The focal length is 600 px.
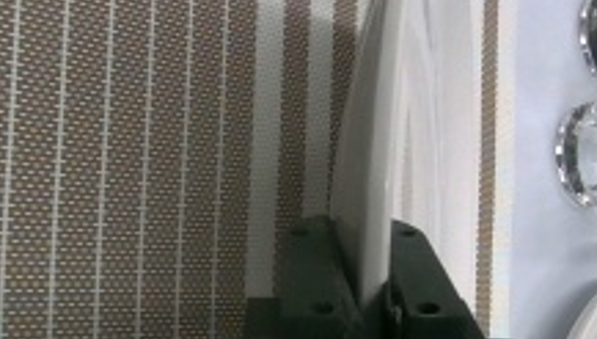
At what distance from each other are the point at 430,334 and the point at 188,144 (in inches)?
5.05

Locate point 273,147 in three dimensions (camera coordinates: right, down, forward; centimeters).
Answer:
(-0.9, -0.7, 21.0)

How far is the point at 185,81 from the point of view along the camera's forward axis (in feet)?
0.629

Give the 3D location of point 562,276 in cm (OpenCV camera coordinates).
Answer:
(14.3, 5.9, 32.1)

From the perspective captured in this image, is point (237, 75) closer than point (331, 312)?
No

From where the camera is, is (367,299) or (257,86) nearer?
(367,299)

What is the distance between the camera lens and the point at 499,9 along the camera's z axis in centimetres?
29.7

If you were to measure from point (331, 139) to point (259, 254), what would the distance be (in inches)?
2.09

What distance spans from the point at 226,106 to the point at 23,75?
0.207 feet

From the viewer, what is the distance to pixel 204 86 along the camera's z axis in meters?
0.196

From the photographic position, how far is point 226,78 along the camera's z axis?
201 millimetres

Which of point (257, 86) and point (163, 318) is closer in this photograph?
point (163, 318)

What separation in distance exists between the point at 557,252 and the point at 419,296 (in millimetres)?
267

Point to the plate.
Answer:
(408, 147)

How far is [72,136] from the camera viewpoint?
0.553 ft

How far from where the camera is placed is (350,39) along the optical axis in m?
0.236

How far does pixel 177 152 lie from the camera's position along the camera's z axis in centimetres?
18.8

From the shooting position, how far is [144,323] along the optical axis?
176mm
